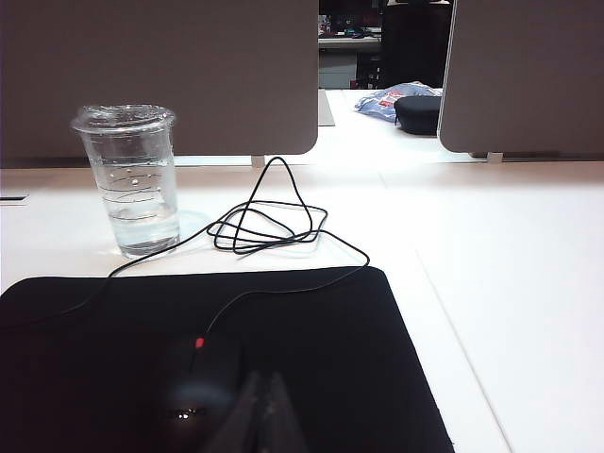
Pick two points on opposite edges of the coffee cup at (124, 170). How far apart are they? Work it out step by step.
Actual size ≈ 15.8 cm
Opposite edges: (122, 106), (129, 258)
Size in pixels = √((129 − 122)² + (258 − 106)²) = 152 px
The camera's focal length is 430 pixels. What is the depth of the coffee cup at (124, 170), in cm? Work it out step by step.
Depth = focal length × actual size ÷ size in pixels = 430 × 15.8 ÷ 152 = 44.7 cm
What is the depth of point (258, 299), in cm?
38.8
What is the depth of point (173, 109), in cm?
68.3
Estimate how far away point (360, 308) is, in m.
0.377
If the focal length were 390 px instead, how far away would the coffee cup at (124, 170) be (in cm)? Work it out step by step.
Depth = focal length × actual size ÷ size in pixels = 390 × 15.8 ÷ 152 = 40.5 cm
